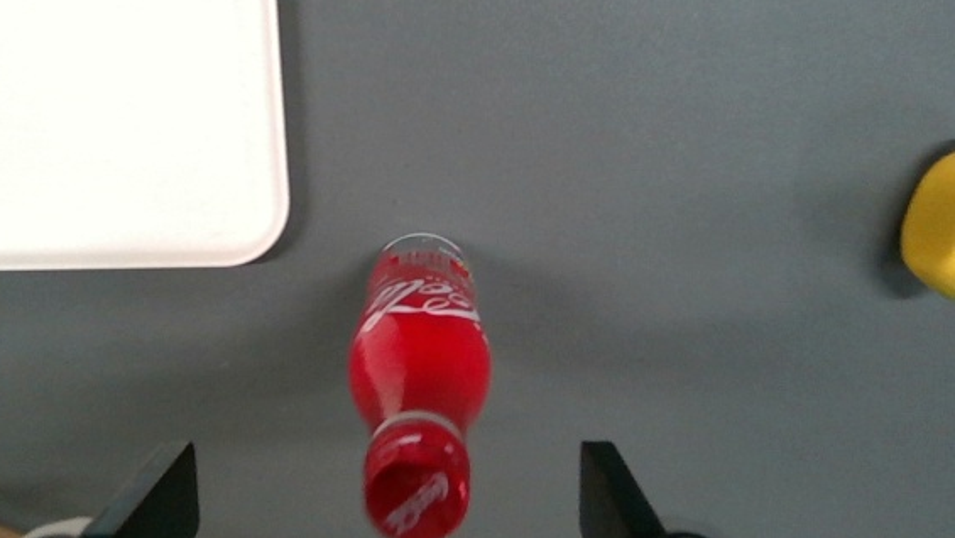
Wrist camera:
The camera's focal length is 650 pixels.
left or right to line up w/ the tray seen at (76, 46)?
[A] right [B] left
B
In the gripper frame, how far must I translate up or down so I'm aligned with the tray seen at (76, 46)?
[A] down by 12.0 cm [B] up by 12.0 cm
B
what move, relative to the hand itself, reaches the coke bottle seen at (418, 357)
right by 0.8 cm, up by 0.6 cm, forward by 5.4 cm
